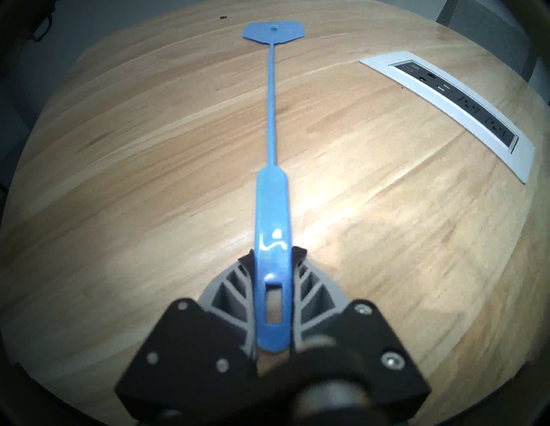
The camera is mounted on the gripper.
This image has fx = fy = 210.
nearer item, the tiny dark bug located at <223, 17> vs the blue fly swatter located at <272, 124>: blue fly swatter
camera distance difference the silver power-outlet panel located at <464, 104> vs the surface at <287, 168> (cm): 4.6
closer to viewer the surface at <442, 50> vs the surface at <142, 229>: surface at <142, 229>
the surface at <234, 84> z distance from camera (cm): 23.0
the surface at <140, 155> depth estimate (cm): 17.5
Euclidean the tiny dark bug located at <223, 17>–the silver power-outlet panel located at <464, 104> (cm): 51.0
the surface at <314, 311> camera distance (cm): 8.7
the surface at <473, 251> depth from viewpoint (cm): 11.6
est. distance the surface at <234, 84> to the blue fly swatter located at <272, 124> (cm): 9.6
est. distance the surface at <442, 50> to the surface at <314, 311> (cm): 51.7
